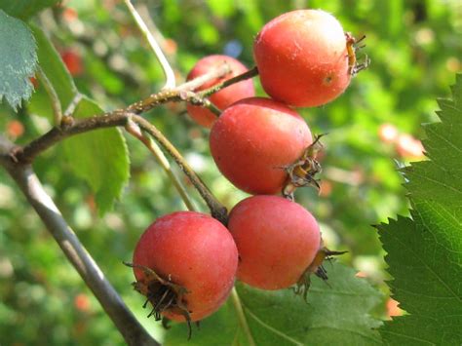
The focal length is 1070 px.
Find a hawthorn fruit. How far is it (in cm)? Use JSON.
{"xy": [185, 265], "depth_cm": 16.5}
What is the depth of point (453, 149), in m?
0.18
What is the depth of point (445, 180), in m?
0.17
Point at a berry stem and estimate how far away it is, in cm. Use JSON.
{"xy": [185, 169], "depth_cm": 18.3}
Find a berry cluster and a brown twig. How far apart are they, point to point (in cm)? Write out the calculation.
Berry cluster: at (254, 168), depth ~ 18.1 cm
Brown twig: at (144, 124), depth ~ 18.6 cm
Offset in the image plane ~ 2.1 cm
Depth offset = 18.6 - 18.1 = 0.5 cm
Distance = sqrt(offset in the image plane**2 + depth offset**2) = sqrt(2.1**2 + 0.5**2) = 2.2 cm
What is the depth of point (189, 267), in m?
0.17
